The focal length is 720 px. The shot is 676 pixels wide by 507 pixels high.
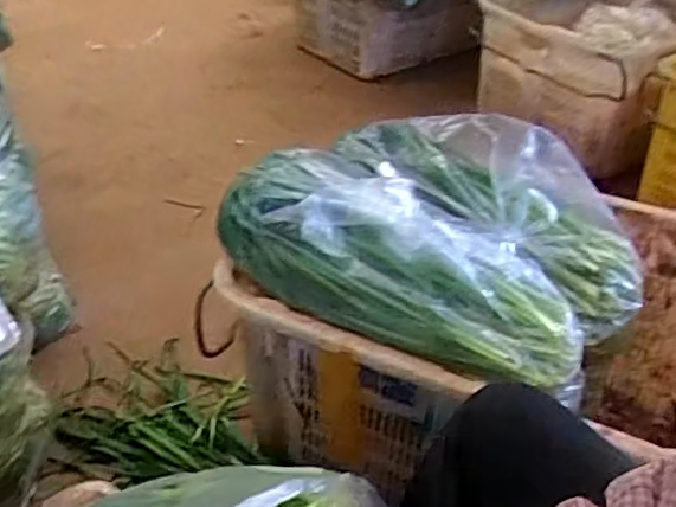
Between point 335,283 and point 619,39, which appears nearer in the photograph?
point 335,283

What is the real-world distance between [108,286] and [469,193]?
2.422ft

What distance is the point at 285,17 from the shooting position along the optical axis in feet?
7.471

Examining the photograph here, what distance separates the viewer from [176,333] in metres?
1.331

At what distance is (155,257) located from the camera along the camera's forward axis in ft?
4.711

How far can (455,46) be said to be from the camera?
6.716 ft

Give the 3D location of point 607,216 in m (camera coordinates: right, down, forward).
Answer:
(0.386, -0.053, 1.029)

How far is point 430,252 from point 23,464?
25.05 inches

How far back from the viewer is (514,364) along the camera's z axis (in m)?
0.759

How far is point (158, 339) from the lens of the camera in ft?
4.320

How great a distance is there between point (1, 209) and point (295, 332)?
420 mm

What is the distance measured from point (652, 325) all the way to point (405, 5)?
1133mm

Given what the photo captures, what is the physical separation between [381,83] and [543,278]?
1.426m

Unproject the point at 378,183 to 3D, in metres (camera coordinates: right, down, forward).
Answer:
(0.045, -0.079, 0.806)

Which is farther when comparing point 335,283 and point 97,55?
point 97,55

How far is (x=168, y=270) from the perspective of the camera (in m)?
1.432

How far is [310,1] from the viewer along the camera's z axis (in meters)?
2.178

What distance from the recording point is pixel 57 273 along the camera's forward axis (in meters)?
1.283

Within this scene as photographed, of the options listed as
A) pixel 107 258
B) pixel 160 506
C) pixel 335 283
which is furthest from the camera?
pixel 107 258

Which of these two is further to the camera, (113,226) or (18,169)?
(113,226)

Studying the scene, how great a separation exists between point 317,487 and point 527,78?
1.248 meters

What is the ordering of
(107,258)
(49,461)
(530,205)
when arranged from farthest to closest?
1. (107,258)
2. (49,461)
3. (530,205)

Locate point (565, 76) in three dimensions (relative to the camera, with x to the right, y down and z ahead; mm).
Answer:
(477, -371, 1513)
